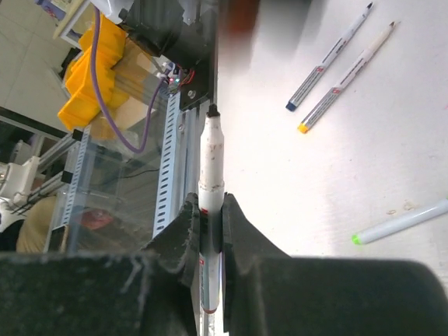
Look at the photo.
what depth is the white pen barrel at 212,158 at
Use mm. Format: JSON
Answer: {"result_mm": 104}
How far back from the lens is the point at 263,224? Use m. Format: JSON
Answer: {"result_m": 0.31}
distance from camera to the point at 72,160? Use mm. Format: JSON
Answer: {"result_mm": 790}
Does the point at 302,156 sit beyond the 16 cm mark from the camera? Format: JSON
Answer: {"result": true}
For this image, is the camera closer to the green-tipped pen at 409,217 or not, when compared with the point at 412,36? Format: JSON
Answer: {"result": true}
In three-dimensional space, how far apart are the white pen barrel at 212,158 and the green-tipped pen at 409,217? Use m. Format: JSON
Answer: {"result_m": 0.19}
